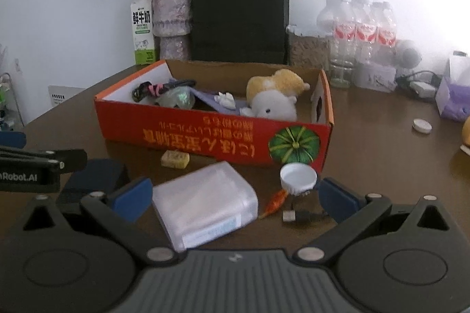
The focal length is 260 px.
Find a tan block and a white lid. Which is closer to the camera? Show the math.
Tan block: pixel (175, 158), depth ≈ 31.5 cm
White lid: pixel (422, 126), depth ≈ 38.7 cm
Compare the depths: 31.5 < 38.7
Answer: tan block
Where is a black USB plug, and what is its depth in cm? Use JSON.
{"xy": [299, 215], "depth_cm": 23.4}
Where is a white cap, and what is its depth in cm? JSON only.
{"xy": [298, 178], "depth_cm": 27.4}
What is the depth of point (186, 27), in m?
0.698
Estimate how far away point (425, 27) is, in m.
0.571
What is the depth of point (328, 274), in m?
0.048
